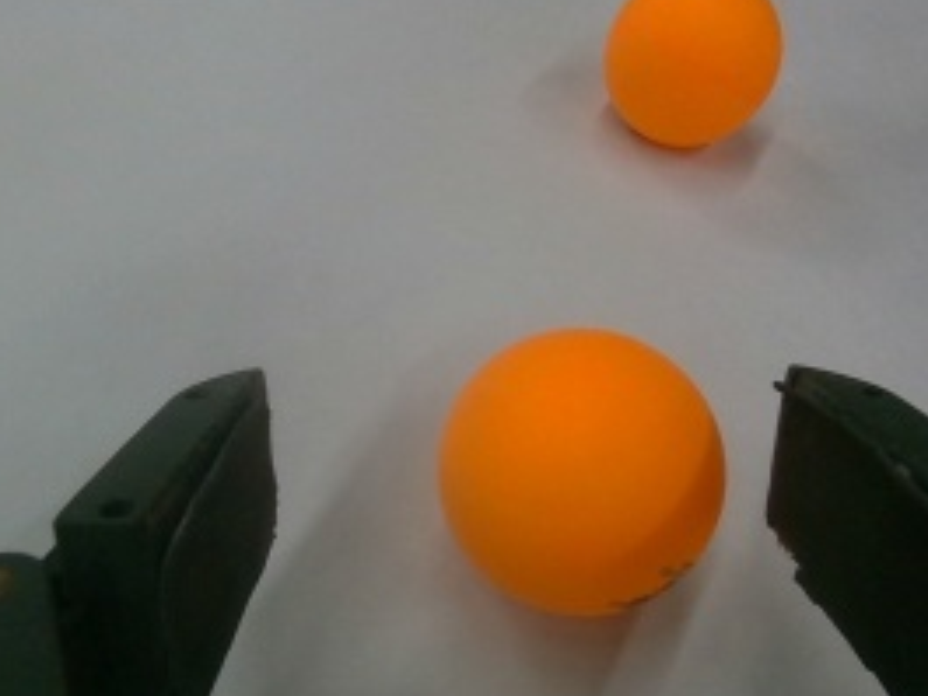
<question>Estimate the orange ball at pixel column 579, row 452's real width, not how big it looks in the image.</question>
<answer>3.7 centimeters</answer>
